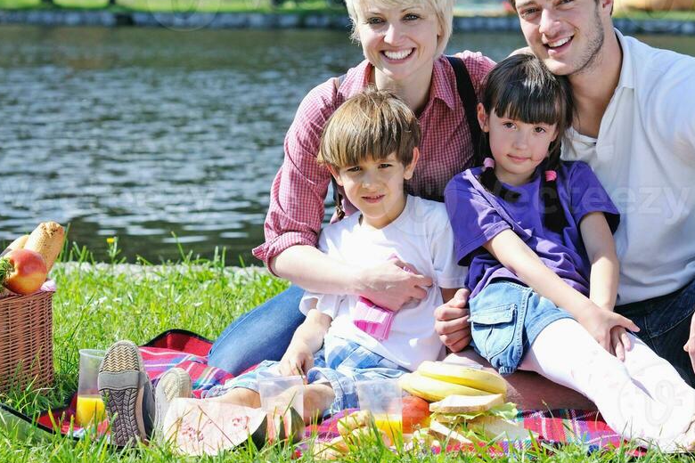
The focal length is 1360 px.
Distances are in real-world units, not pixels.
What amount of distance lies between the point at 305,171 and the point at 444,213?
20.0 inches

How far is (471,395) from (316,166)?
1055mm

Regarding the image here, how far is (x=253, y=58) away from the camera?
26284 millimetres

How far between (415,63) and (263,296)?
75.4 inches

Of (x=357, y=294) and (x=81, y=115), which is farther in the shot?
(x=81, y=115)

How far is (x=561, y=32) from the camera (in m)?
4.41

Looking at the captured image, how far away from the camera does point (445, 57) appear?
4.91m

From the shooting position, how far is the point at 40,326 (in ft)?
15.4

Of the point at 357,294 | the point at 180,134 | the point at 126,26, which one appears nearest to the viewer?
the point at 357,294

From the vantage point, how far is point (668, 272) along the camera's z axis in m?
4.60

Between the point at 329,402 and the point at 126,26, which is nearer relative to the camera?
the point at 329,402

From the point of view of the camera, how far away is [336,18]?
36528mm

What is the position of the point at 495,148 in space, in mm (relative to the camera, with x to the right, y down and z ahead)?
(491, -277, 4557)

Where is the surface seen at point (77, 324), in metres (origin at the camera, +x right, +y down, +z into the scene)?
(-1.08, 0.37, 5.40)

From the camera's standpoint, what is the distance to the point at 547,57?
448 cm

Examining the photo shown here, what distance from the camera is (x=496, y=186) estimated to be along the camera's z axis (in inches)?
182

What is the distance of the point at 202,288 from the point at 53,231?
58.1 inches

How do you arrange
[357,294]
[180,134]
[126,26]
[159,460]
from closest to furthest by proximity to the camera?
[159,460], [357,294], [180,134], [126,26]

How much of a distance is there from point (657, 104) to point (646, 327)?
0.74 metres

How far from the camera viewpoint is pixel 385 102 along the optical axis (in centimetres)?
450

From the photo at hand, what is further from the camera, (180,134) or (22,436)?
(180,134)

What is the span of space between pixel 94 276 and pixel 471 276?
7.94 feet

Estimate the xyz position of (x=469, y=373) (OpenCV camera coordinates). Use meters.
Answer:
(0.37, 0.43, 4.19)
